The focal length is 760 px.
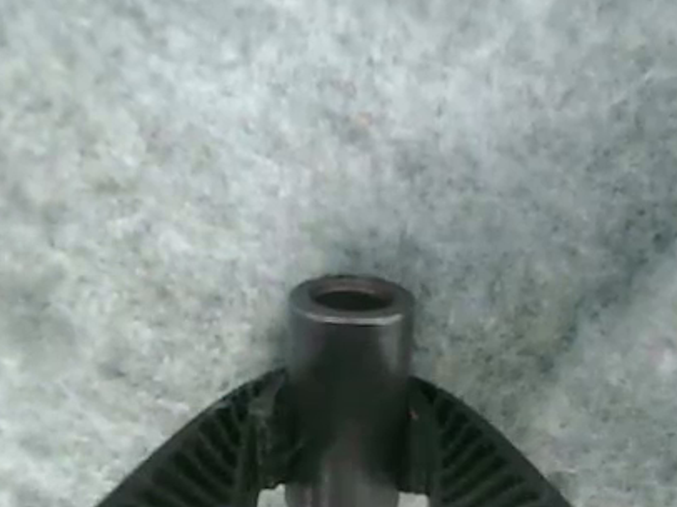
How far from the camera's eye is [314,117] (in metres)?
0.109

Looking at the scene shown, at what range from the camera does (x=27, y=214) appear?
114mm

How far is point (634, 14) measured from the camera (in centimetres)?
10.4

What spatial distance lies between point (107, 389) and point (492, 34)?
80 millimetres

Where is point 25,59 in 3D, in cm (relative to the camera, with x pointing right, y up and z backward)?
(-4.3, 2.7, -10.8)

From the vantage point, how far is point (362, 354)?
0.336ft

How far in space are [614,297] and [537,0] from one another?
4.6 cm

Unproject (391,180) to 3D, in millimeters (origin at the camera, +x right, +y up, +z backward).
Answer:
(8, 11, -111)

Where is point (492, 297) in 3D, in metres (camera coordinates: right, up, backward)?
(0.024, -0.007, -0.116)

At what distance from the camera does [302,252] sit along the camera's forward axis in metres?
0.115

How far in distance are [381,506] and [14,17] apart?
8.6 cm

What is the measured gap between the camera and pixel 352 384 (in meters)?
0.104

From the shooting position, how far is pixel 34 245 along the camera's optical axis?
4.54 inches

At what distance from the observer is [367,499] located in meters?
0.109

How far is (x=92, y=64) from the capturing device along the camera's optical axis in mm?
108

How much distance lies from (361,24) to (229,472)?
0.063 m

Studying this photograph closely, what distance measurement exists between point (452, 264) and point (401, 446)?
0.028 metres

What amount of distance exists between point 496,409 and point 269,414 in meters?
0.038
